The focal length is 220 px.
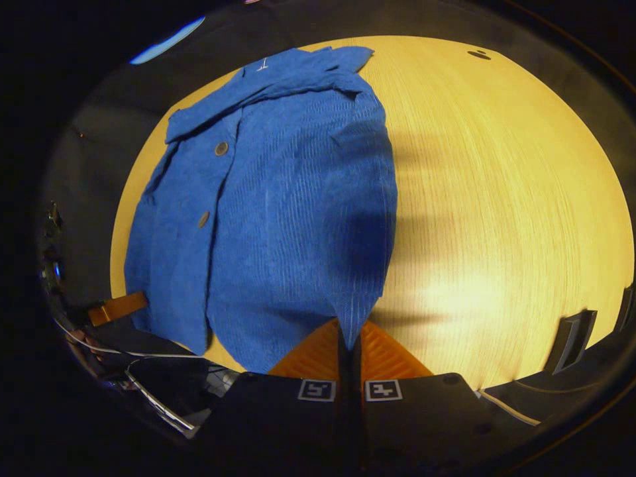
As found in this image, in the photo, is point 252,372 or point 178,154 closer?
point 252,372

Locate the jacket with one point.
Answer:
(276,212)

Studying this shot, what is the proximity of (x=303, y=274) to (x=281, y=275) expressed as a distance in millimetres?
20

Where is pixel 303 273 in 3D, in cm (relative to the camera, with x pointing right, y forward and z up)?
(-1.1, 16.4, -3.1)

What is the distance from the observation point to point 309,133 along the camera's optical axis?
201mm

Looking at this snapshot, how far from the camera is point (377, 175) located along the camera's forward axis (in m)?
0.154

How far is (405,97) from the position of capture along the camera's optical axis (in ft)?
0.628

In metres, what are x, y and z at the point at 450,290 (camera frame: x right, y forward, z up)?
(0.101, 0.136, -0.046)

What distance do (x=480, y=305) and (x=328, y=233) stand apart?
0.455ft

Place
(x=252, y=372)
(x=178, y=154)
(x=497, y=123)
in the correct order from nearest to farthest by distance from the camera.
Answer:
(x=252, y=372), (x=497, y=123), (x=178, y=154)

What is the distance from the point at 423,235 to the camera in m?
0.154

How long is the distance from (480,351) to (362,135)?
24.0 cm

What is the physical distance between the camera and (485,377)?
0.102m

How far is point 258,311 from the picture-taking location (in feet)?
0.557

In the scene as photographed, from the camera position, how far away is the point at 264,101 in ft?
0.836

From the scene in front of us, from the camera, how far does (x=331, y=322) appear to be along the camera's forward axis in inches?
5.48

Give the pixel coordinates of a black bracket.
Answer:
[571,341]

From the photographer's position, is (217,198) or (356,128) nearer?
(356,128)

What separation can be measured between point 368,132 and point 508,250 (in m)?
0.170
